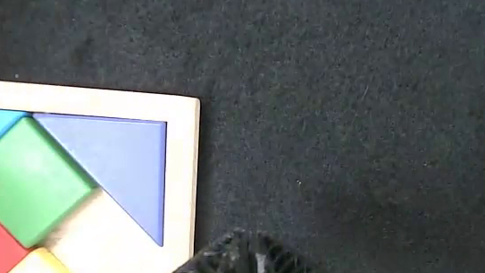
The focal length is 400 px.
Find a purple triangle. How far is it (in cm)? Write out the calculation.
Pixel: (123, 157)
Edges: (95, 182), (157, 121)
Size in the image = √((157 - 95)² + (182 - 121)²) = 87 px
True size ≈ 3.2 cm
Distance from the camera = focal length · true size / size in the image = 400 · 3.2 / 87 = 14.7 cm
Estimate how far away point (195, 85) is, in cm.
15.4
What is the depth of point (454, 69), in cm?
15.5
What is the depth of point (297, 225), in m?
0.164
